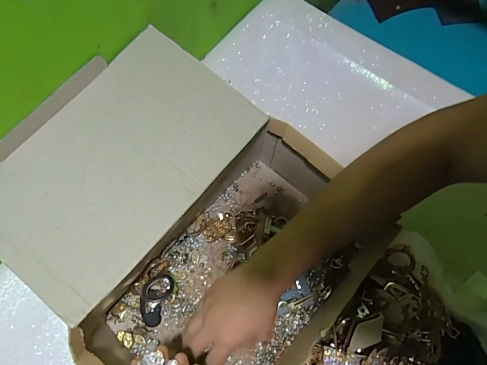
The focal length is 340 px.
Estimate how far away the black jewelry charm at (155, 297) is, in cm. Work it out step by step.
Edges: (166, 273), (145, 325)
Physical span ≈ 7.5 cm
Span in the image = √((166 − 145)² + (325 − 273)²) = 56 px
Depth = focal length × physical span ÷ span in the image = 340 × 7.5 ÷ 56 = 45.5 cm
